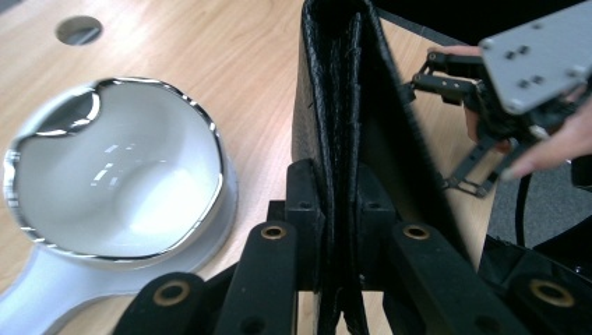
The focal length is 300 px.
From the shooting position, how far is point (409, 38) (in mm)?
423

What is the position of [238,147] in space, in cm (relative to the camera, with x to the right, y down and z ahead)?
(-5.9, -2.1, 31.7)

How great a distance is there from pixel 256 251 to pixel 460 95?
257mm

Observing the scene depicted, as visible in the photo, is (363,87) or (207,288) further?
(363,87)

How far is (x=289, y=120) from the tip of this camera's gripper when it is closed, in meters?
0.235

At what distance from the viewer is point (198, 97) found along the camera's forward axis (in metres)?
0.338

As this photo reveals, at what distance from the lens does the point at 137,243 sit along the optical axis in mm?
246

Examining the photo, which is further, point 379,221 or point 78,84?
point 78,84

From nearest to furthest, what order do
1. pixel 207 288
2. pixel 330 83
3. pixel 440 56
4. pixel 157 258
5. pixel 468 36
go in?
pixel 207 288, pixel 330 83, pixel 157 258, pixel 440 56, pixel 468 36

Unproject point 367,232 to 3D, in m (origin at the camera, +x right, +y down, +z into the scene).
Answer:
(0.019, 0.017, 0.078)

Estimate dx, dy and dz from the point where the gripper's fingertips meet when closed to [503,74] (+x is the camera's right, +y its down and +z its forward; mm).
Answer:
(129, -69, 88)

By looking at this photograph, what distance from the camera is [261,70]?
36.5cm

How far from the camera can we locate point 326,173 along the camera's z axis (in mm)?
84

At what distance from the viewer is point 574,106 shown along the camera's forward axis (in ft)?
0.706

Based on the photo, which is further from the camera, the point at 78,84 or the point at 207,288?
the point at 78,84

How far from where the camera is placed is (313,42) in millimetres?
91

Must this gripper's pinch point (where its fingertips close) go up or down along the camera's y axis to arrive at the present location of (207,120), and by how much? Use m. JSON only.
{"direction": "up", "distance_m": 0.040}

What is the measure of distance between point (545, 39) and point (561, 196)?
122.5cm

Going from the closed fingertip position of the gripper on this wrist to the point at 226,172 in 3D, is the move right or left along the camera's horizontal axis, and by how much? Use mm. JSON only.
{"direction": "left", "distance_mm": 63}

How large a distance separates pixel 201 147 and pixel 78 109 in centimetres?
9.5

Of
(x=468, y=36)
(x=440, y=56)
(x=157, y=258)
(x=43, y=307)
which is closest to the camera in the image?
(x=157, y=258)

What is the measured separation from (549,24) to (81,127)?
11.89 inches

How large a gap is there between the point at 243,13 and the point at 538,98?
0.348 metres

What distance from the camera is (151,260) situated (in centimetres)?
19.8

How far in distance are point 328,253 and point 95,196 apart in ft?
0.783

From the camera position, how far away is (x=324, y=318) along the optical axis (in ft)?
0.266

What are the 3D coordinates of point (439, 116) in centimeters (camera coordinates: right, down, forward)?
(17.5, -6.1, 36.4)
